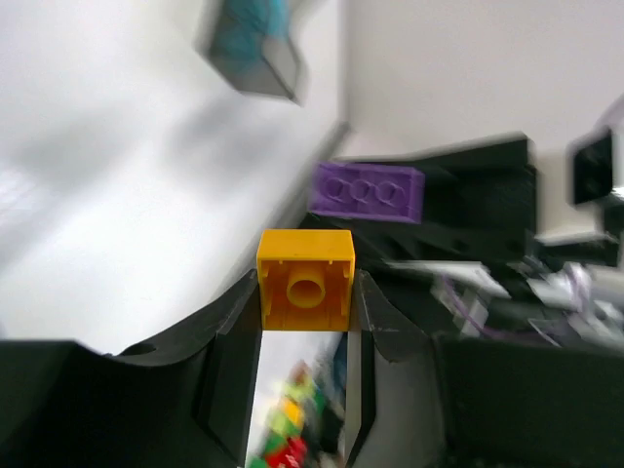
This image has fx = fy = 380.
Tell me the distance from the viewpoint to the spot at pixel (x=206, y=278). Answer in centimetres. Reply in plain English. That's 39.4 centimetres.
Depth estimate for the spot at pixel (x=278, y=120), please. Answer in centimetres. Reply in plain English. Roughly 47.6 centimetres from the viewpoint.
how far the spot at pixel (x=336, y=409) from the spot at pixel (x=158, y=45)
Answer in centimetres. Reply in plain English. Estimated: 107.0 centimetres.
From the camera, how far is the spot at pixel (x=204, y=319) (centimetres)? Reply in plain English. Depth: 9.5 centimetres.
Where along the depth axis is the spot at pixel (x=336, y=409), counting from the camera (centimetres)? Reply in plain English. 111.1 centimetres or so.
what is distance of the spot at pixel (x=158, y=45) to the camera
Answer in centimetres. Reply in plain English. It's roughly 27.0 centimetres from the lens.
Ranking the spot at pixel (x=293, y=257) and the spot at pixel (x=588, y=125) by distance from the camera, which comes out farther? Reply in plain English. The spot at pixel (x=588, y=125) is more distant.
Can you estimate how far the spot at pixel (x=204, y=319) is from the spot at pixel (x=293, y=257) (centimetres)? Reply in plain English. approx 3.7 centimetres
